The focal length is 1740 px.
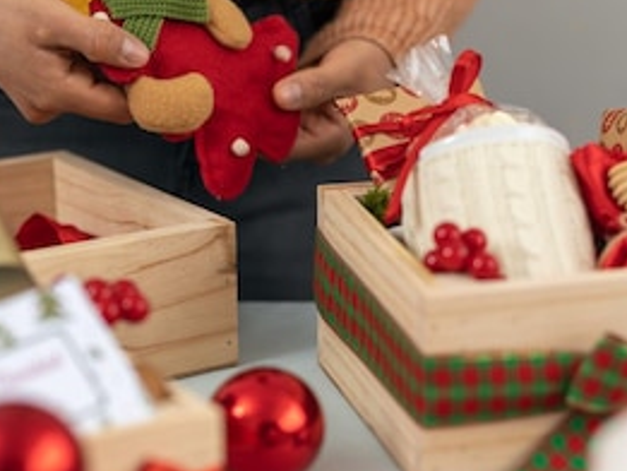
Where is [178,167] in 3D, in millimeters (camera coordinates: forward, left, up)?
(1651, 126, 64)

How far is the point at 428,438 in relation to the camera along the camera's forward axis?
44.3 inches

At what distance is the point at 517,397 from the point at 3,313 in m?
0.35

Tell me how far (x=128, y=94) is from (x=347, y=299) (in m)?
0.29

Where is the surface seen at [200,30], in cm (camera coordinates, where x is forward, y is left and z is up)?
(146, 9, 17)

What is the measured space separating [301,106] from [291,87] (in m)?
0.02

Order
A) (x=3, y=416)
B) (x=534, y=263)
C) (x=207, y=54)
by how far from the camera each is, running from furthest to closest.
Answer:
(x=207, y=54), (x=534, y=263), (x=3, y=416)

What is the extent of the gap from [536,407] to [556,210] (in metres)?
0.14

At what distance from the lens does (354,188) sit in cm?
135

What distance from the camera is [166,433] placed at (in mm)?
939

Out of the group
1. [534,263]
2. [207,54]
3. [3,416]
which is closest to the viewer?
[3,416]

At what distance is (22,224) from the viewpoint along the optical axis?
1.45 meters

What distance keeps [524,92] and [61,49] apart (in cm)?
98

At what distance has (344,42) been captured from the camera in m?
1.60

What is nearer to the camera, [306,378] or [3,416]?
[3,416]

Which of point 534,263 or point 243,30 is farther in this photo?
point 243,30

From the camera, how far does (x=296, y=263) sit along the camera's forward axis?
64.8 inches

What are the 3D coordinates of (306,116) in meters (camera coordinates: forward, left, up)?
(1.58, 0.01, 0.11)

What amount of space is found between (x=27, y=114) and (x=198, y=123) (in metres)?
0.17

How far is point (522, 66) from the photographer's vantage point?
230 cm

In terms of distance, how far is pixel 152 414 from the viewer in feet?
3.10

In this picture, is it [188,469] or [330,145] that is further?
[330,145]

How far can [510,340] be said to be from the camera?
113 centimetres
